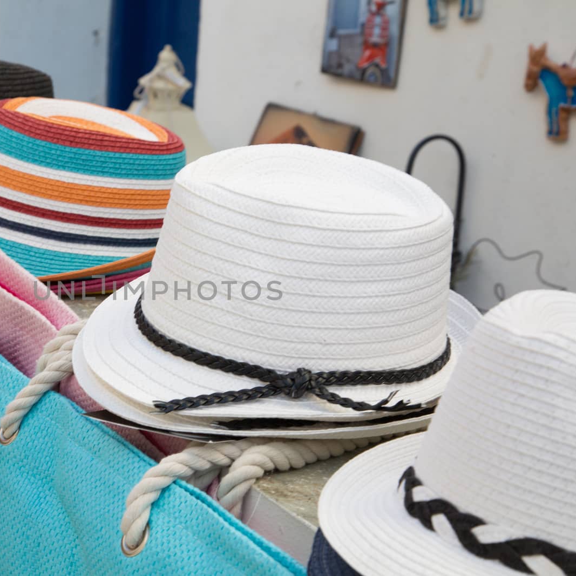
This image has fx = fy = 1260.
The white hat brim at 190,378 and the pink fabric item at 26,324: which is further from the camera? the pink fabric item
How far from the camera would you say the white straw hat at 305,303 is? approximately 26.7 inches
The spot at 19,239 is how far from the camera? approximately 37.0 inches
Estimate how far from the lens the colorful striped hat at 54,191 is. approximately 36.4 inches
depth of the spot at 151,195 approximately 37.0 inches
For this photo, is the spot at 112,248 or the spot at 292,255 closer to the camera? the spot at 292,255
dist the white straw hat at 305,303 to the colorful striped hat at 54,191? approximately 11.9 inches
